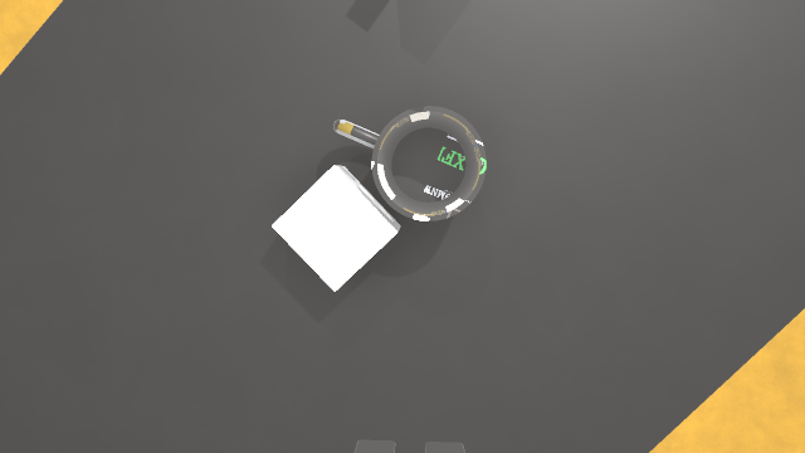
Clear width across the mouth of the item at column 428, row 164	7 cm
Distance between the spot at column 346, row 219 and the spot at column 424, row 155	8 cm
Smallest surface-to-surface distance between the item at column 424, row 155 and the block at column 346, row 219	1 cm
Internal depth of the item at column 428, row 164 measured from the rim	6 cm
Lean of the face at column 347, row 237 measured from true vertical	90°
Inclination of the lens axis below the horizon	84°
